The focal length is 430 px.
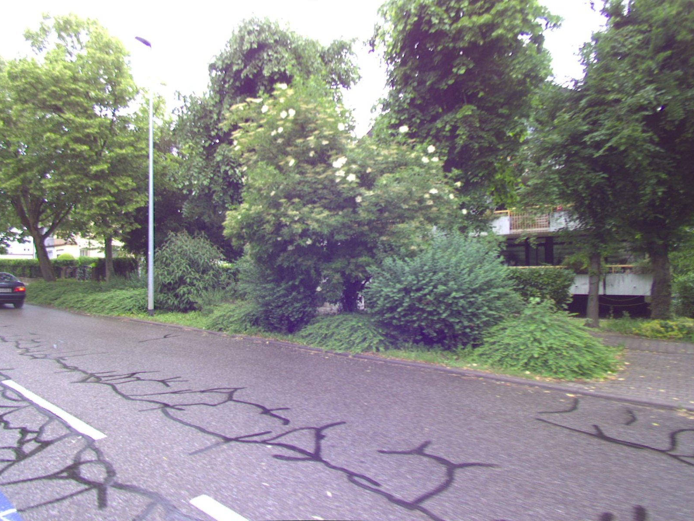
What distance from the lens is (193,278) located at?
13907 mm

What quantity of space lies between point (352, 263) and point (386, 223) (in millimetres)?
1036

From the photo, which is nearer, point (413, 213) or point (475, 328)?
point (475, 328)

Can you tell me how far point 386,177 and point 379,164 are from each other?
805mm

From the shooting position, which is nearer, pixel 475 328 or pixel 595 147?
pixel 475 328

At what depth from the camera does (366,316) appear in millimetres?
8957

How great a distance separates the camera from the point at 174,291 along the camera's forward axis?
562 inches

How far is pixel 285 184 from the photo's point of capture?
8.67 m

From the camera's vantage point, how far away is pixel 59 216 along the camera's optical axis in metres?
21.9

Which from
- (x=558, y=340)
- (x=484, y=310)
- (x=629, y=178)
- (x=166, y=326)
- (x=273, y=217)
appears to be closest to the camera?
(x=558, y=340)

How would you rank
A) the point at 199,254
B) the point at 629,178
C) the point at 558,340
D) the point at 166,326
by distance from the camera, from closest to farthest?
1. the point at 558,340
2. the point at 629,178
3. the point at 166,326
4. the point at 199,254

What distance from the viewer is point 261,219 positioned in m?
8.89

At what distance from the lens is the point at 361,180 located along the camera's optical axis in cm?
775

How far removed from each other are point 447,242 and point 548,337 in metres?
2.30

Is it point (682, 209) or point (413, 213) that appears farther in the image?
point (682, 209)

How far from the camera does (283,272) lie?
10.0 metres

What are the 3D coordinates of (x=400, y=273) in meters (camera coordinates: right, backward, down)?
(0.96, -7.99, 0.23)

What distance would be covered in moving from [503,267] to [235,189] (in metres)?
11.1

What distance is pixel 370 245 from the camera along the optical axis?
9257 mm

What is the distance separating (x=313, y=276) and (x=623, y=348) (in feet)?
20.4

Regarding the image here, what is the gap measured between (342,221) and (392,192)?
44.2 inches

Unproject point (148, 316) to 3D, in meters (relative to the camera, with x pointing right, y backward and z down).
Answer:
(-6.48, -13.69, 1.76)

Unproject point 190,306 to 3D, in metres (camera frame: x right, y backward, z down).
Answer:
(-5.23, -14.09, 1.49)
